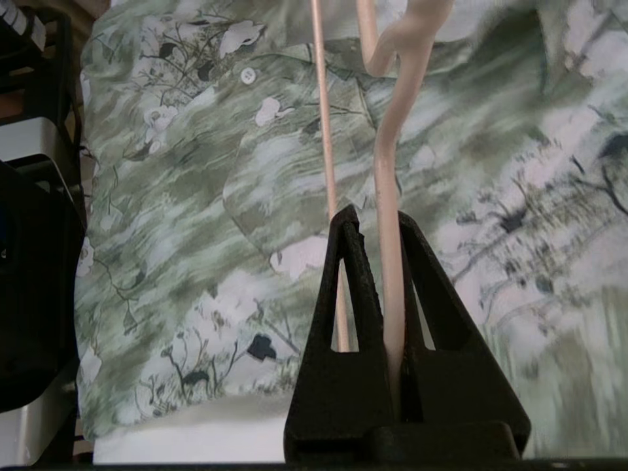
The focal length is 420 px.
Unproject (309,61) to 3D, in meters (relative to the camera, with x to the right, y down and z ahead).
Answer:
(-0.003, -0.135, 0.329)

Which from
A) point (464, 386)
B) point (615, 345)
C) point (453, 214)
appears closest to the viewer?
point (464, 386)

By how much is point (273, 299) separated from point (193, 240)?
88 millimetres

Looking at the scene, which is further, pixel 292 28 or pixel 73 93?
pixel 73 93

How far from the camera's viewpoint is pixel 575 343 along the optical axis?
173mm

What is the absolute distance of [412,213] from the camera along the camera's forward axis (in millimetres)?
237

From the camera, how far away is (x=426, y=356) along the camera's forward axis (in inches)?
3.14

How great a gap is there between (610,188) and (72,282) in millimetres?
445

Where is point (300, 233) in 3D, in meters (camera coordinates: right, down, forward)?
(-0.008, -0.001, 0.266)

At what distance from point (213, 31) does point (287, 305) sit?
10.93 inches

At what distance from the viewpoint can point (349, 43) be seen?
1.028ft

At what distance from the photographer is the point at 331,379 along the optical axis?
77 millimetres

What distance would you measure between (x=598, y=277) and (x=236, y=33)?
343 mm

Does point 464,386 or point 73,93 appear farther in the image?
point 73,93

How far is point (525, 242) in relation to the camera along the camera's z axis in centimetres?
19.8

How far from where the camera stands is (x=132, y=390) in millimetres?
284

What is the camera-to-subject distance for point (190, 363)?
0.877 ft
